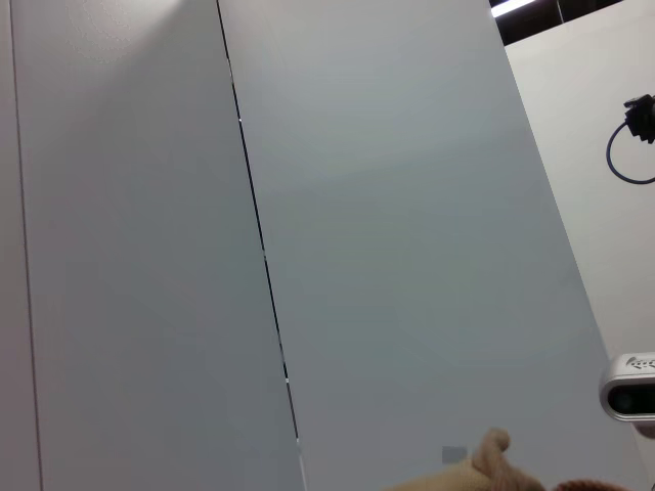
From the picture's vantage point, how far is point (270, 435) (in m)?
0.839

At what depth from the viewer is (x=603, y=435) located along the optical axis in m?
0.750

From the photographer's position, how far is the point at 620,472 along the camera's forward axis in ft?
2.423

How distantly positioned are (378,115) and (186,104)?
0.272m

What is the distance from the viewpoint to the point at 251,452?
31.03 inches

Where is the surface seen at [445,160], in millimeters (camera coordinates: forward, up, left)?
(864, 122, -173)

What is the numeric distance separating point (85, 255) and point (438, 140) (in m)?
0.496

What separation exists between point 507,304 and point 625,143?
1.630 metres

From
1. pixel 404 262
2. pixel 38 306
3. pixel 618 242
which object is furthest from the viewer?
pixel 618 242

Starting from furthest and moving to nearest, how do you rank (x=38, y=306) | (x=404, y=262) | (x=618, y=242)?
(x=618, y=242) > (x=404, y=262) > (x=38, y=306)

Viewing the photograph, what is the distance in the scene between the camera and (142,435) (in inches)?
24.46

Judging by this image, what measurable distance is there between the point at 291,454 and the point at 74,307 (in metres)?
0.421

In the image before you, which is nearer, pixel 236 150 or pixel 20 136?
pixel 20 136

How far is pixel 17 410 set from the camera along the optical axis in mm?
502

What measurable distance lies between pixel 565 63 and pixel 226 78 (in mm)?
1886

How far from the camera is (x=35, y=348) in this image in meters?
0.533

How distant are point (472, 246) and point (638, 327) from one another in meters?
1.502

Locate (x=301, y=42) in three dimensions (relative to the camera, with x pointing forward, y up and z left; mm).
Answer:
(972, 320, 30)

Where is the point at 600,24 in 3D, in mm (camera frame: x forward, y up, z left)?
(2419, 863, -1074)

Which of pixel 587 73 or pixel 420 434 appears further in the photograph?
pixel 587 73

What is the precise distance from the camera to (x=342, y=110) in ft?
3.061

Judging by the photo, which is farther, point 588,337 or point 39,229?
point 588,337

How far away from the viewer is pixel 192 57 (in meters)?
0.911
